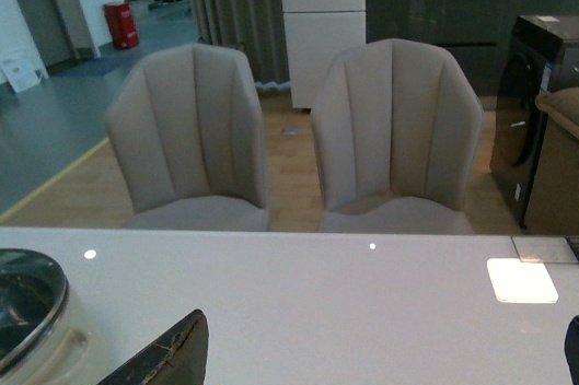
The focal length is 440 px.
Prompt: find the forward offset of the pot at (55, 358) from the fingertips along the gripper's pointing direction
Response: Roughly 19.1 cm

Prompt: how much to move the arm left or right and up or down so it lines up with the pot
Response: 26.3 cm to the left; 21.1 cm down

